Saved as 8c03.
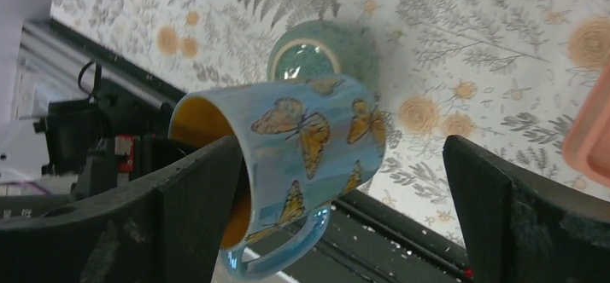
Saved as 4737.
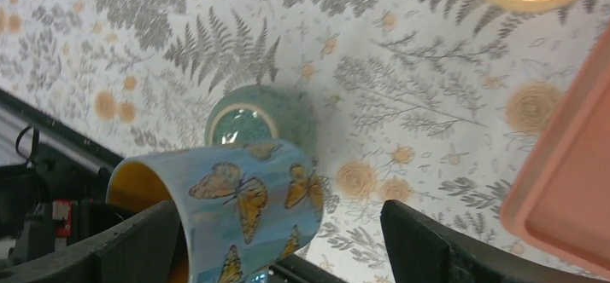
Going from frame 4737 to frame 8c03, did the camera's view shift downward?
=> yes
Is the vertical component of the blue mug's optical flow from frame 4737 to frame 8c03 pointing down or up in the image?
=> up
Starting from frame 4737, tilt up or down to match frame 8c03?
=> down
